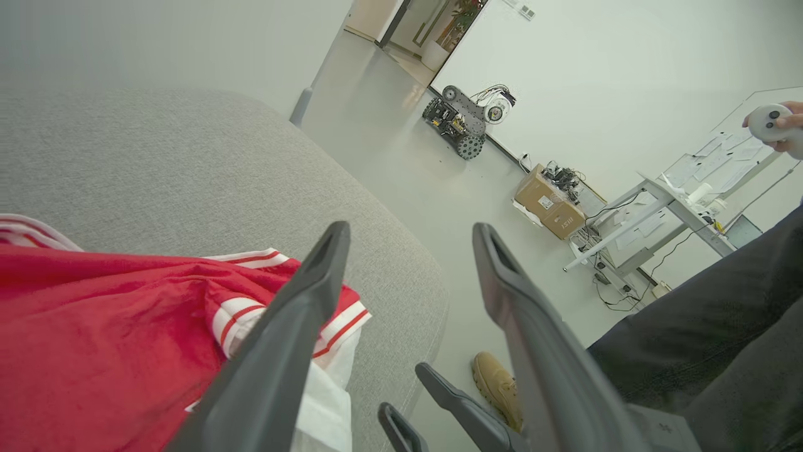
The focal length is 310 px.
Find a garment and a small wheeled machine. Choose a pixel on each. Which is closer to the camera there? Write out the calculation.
Garment: pixel (698, 358), depth ≈ 53.3 cm
Small wheeled machine: pixel (458, 115), depth ≈ 251.3 cm
Depths: 53.3 < 251.3
Answer: garment
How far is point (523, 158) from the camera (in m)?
3.57
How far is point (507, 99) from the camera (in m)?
2.41
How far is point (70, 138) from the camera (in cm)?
25.1
